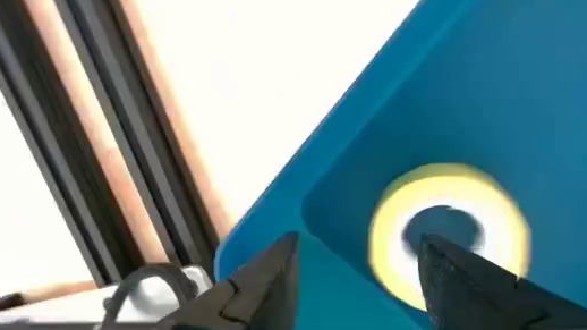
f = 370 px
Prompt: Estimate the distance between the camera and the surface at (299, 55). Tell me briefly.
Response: I'd say 16.7 cm.

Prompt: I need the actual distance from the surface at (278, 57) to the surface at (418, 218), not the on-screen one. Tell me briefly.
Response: 9.4 cm

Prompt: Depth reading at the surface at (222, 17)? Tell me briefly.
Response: Depth: 17.4 cm.

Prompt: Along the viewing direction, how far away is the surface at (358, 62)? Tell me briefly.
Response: About 15.9 cm from the camera.

